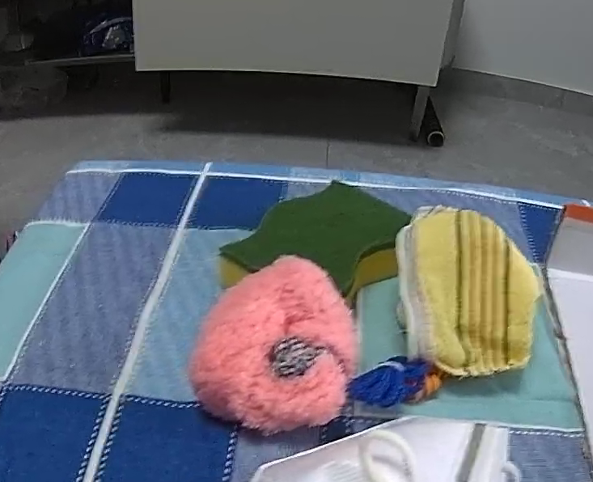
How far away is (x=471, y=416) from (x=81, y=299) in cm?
21.4

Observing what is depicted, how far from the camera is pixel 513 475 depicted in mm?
234

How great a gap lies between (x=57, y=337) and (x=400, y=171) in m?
1.010

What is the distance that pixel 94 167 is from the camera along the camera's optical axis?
0.442 m

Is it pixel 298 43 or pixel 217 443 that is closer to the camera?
pixel 217 443

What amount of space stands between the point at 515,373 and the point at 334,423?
9.8 centimetres

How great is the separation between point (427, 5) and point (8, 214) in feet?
2.836

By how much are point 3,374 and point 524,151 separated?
1.317 metres

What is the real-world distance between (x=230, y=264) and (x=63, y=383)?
104 millimetres

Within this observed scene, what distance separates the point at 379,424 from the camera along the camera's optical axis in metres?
0.258

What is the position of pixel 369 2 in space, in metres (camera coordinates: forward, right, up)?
(1.056, 0.121, 0.448)

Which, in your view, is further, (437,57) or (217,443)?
(437,57)

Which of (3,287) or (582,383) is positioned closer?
(582,383)

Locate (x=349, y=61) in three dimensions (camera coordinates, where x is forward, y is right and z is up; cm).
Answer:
(113.0, 9.2, 35.0)

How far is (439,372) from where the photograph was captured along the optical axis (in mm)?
270

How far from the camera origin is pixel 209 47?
1.123 meters

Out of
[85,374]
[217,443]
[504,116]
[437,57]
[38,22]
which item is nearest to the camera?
[217,443]

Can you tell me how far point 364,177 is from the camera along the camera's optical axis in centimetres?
43.6

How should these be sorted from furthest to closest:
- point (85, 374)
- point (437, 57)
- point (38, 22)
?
point (38, 22) > point (437, 57) > point (85, 374)

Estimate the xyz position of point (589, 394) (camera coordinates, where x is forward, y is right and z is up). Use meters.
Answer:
(0.272, 0.147, -0.073)

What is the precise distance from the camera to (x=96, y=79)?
1.509 m

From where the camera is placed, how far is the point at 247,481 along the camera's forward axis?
0.760ft

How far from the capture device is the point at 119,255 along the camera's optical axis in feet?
1.154
